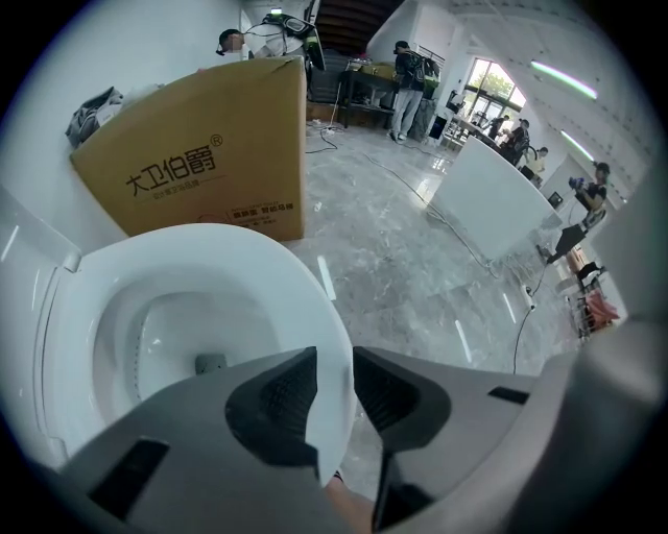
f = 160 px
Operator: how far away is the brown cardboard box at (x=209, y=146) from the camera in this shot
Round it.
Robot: Roughly 12 in.
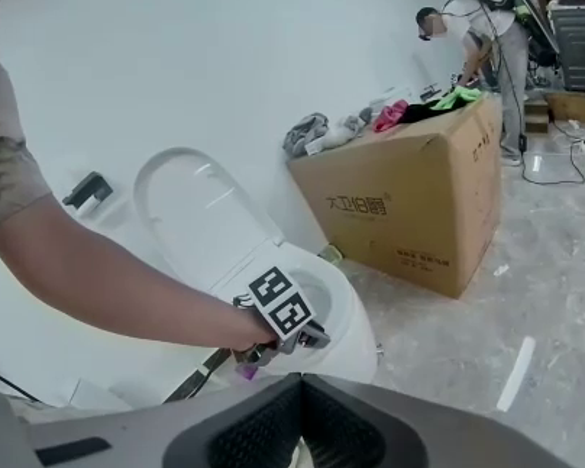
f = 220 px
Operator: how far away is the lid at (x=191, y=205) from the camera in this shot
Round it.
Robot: Roughly 31 in.
